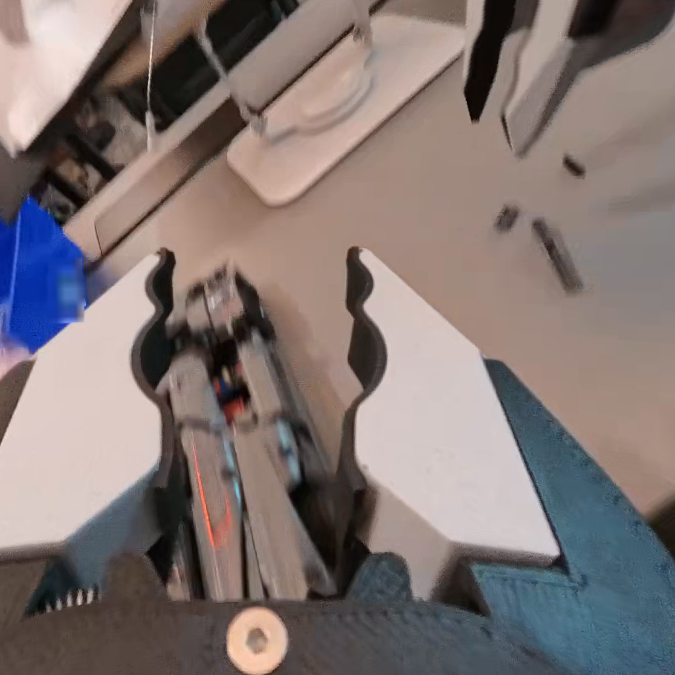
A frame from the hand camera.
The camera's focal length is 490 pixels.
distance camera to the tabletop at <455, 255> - 31.7 cm
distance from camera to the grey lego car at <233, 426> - 25.7 cm
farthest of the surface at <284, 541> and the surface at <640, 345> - the surface at <640, 345>
